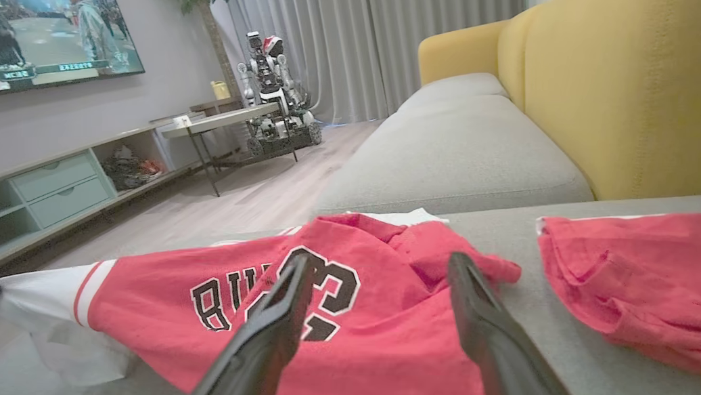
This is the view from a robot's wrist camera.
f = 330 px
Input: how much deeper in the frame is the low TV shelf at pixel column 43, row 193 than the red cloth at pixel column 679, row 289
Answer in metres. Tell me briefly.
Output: 1.57 m more distance.
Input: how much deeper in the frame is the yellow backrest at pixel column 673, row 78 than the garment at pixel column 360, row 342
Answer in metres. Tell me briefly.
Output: 0.16 m more distance.
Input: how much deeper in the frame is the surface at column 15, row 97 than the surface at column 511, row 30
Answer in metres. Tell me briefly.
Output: 0.26 m more distance.
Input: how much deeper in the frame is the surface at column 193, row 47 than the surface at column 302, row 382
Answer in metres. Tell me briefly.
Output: 2.75 m more distance.
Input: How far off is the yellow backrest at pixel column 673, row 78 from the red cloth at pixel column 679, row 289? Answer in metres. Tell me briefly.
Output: Close to 0.35 m.
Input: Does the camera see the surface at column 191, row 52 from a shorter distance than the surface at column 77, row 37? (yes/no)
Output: No
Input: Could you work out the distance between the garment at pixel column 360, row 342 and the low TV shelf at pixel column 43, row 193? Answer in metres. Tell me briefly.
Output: Around 2.18 m, point to point.
